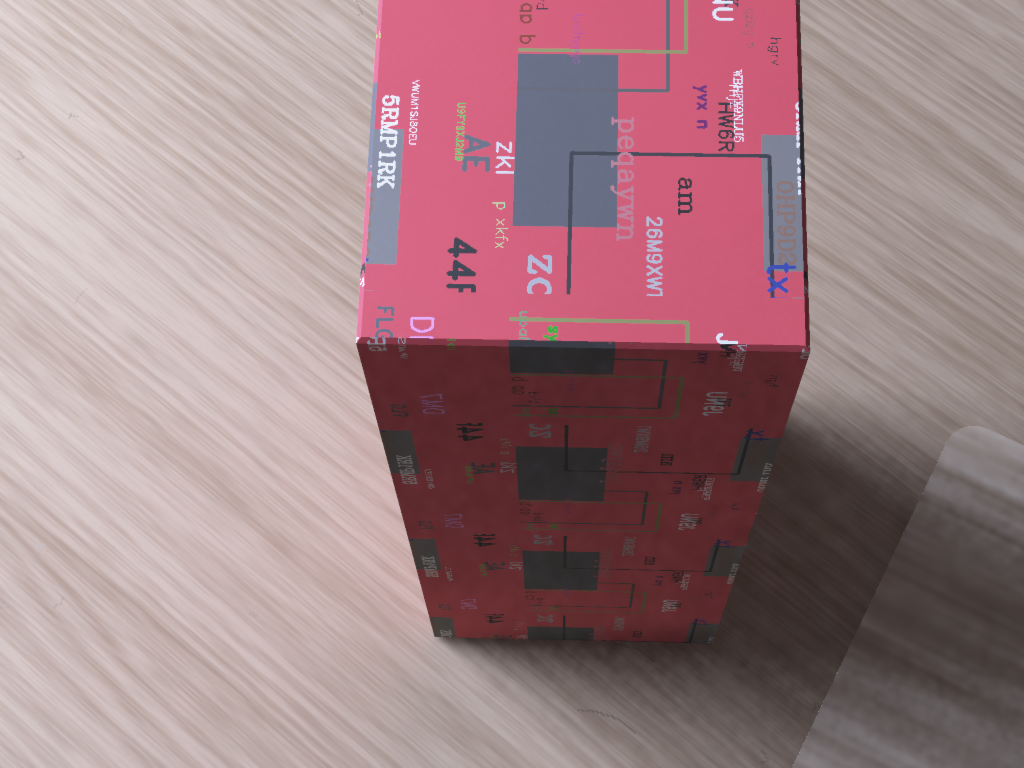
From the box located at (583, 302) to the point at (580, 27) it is 2.0 inches.
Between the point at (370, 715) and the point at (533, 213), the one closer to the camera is the point at (533, 213).
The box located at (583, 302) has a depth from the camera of 11.4 inches.
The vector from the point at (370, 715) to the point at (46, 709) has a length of 3.2 inches.
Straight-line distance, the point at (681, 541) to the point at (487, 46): 4.9 inches.
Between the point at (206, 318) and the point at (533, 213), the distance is 8.9 inches.
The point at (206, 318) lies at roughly 19.9 inches from the camera.
